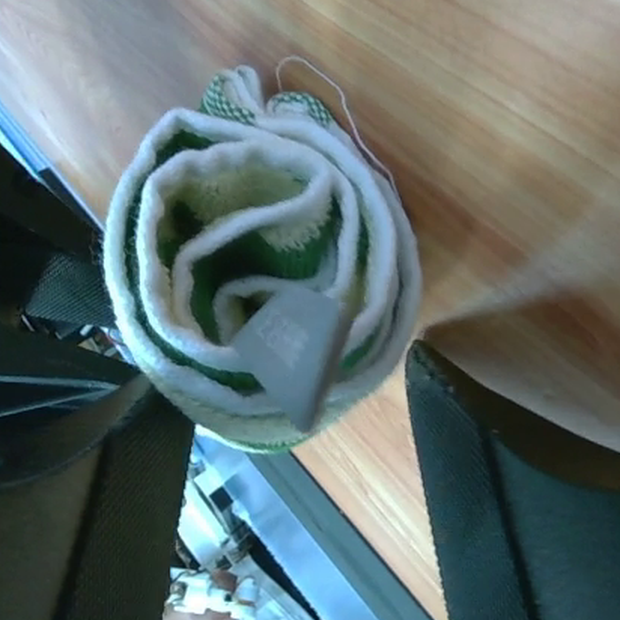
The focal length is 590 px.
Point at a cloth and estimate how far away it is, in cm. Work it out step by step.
Pixel: (246, 196)
Edges: (137, 361), (370, 168)
Size in the image = sqrt((370 - 137)^2 + (361 - 168)^2) = 303 px
Real size: about 5.6 cm
Distance = focal length * real size / size in the image = 590 * 5.6 / 303 = 10.9 cm
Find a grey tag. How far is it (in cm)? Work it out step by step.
Pixel: (289, 345)
Edges: (266, 389), (343, 311)
Size in the image = sqrt((343 - 266)^2 + (389 - 311)^2) = 110 px
Real size: about 1.8 cm
Distance = focal length * real size / size in the image = 590 * 1.8 / 110 = 9.7 cm
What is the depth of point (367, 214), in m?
0.110
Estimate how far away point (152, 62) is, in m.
0.186
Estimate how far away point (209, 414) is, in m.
0.105
